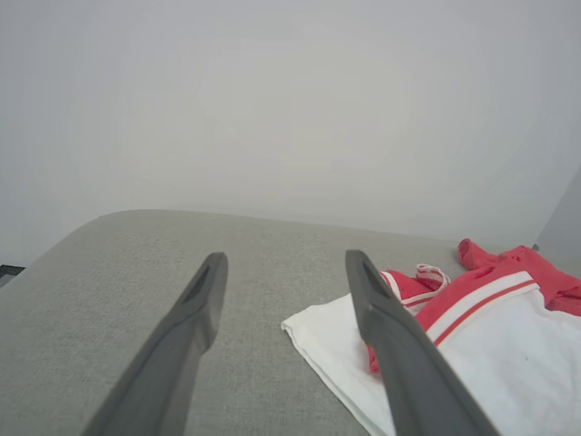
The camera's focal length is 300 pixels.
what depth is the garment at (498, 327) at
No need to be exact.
approx. 23 centimetres
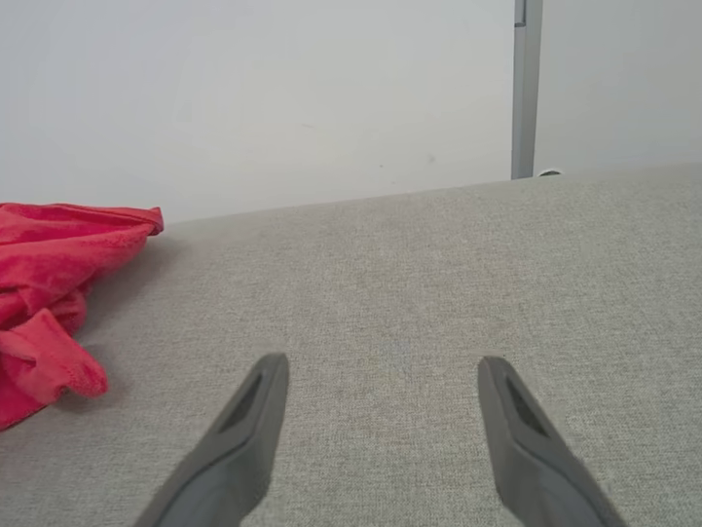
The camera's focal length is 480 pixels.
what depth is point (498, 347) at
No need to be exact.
approx. 23 centimetres
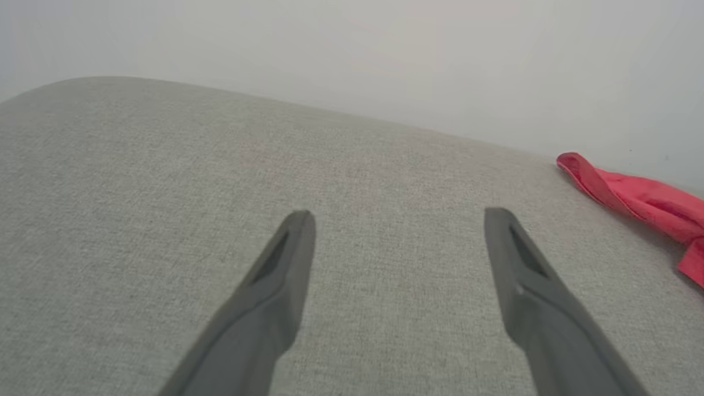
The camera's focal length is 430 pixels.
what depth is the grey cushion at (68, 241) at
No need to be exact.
approx. 25 centimetres
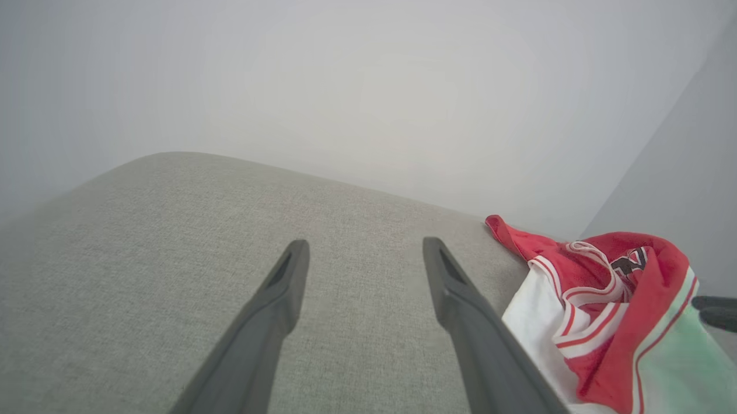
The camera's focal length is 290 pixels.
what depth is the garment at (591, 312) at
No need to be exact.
approx. 24 centimetres
